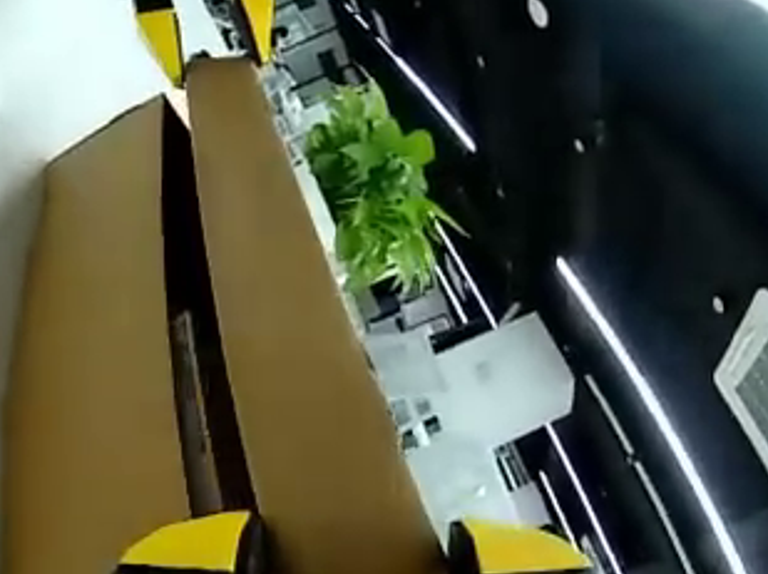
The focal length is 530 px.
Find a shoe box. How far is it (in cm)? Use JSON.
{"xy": [85, 401], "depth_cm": 17.1}
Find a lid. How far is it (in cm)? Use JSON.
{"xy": [284, 351], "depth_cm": 14.6}
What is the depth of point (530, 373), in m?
5.001
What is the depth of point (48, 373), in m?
0.187
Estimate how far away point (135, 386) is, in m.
0.166
